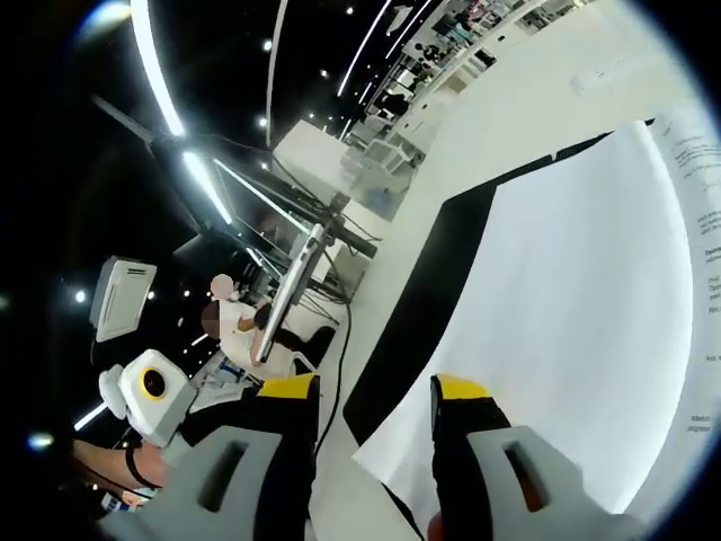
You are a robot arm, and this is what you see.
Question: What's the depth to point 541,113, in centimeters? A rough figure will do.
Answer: About 19 cm

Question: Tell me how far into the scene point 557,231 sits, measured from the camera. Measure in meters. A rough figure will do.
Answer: About 0.12 m

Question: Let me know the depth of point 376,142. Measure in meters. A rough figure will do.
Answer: About 2.76 m

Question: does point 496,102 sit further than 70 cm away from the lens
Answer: No

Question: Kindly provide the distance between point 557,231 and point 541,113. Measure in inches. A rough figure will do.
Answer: About 8 in

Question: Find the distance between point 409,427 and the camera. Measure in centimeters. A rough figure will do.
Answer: About 16 cm

